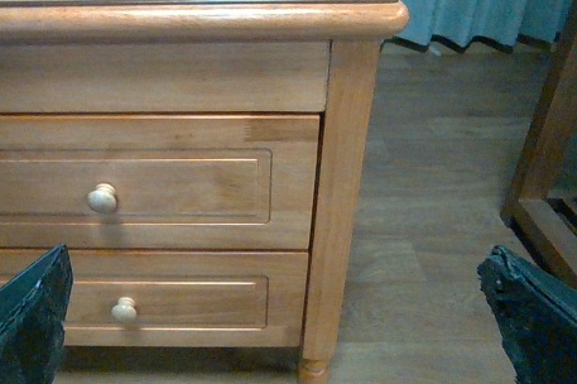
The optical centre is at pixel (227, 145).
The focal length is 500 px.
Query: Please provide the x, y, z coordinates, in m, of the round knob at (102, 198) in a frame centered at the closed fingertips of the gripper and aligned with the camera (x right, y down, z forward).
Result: (-0.115, 0.023, 0.328)
